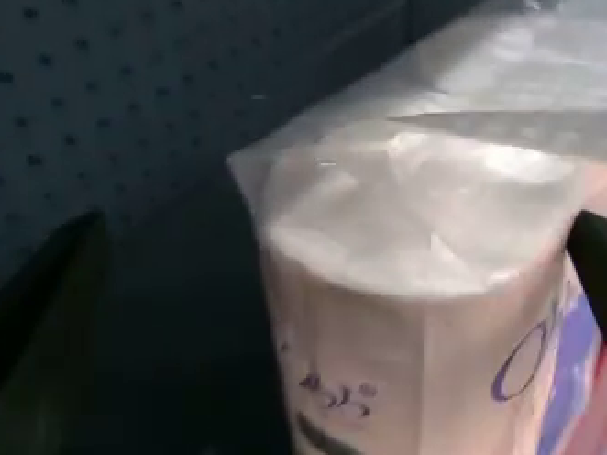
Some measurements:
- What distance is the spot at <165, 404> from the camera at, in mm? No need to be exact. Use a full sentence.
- The spot at <165, 404> sits 330 millimetres from the camera.
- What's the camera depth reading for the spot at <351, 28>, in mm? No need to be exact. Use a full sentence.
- From the viewpoint of this photo, the spot at <351, 28> is 593 millimetres away.
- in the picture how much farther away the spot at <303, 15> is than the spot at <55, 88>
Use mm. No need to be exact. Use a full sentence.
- Depth-wise, the spot at <303, 15> exceeds the spot at <55, 88> by 169 millimetres.
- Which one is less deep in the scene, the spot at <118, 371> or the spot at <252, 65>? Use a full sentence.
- From the camera's viewpoint, the closer of the spot at <118, 371> and the spot at <252, 65> is the spot at <118, 371>.
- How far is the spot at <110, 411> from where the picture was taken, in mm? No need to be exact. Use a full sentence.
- Measured from the camera, the spot at <110, 411> is 328 millimetres away.
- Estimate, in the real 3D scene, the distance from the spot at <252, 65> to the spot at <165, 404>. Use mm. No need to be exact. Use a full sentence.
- The distance of the spot at <252, 65> from the spot at <165, 404> is about 284 millimetres.
